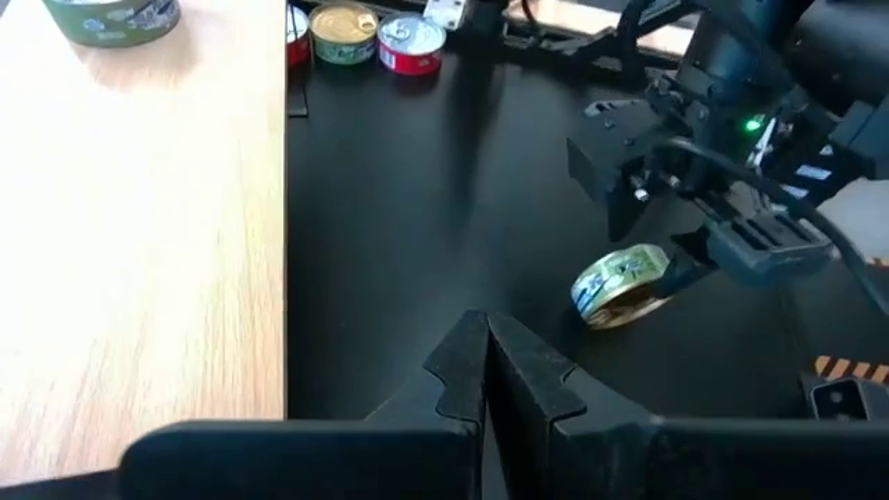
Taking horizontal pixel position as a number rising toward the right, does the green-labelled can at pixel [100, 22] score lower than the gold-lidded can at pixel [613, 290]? yes
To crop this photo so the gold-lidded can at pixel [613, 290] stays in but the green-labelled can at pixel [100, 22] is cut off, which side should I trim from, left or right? left
